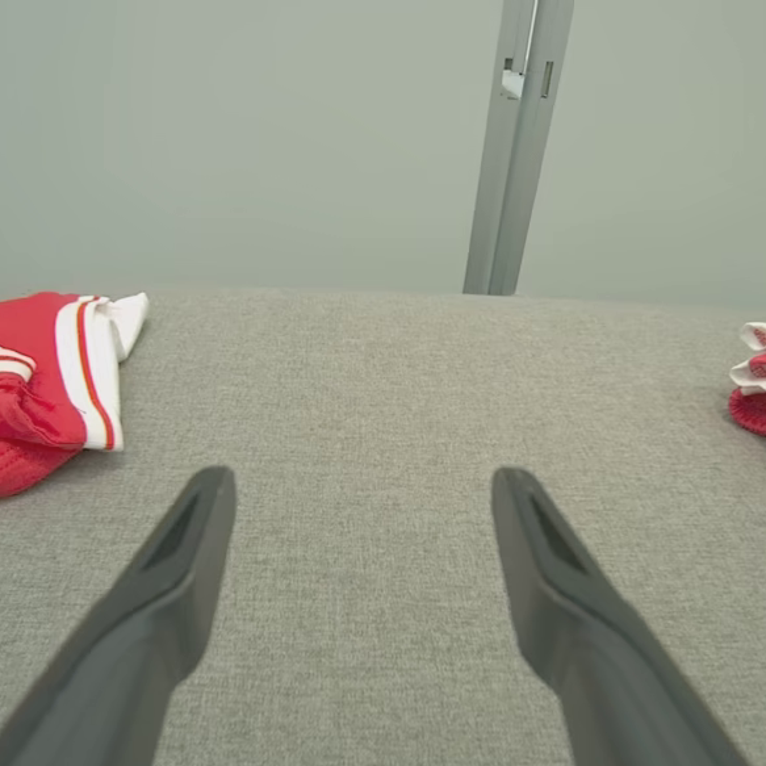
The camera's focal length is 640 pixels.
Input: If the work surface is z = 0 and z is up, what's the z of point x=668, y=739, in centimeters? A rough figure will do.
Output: 13
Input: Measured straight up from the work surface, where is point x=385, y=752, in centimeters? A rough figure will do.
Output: 0
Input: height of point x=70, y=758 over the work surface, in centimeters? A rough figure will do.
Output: 13
